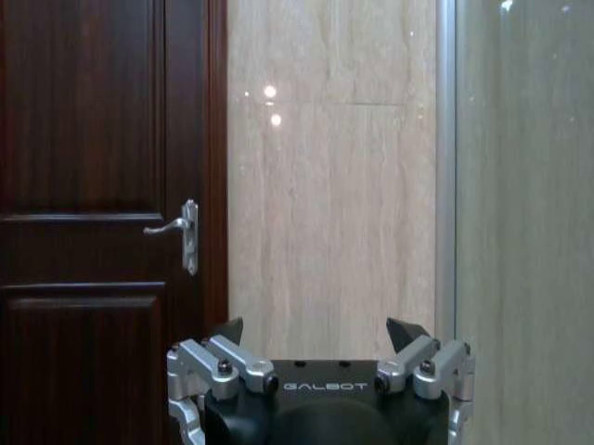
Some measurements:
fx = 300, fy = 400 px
Q1. Which of pixel column 390, row 425 and pixel column 180, row 221 is at the front, depth-wise?
A1. Pixel column 390, row 425.

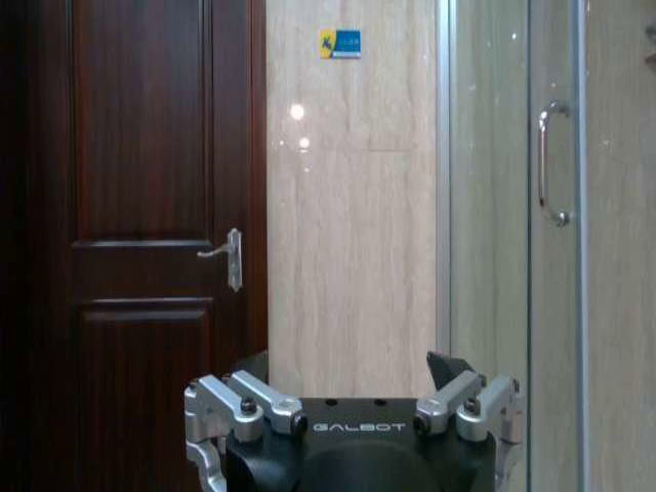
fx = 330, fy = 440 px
Q2. Which of pixel column 568, row 163 and pixel column 460, row 188 is at the front, depth-wise?
A2. Pixel column 568, row 163.

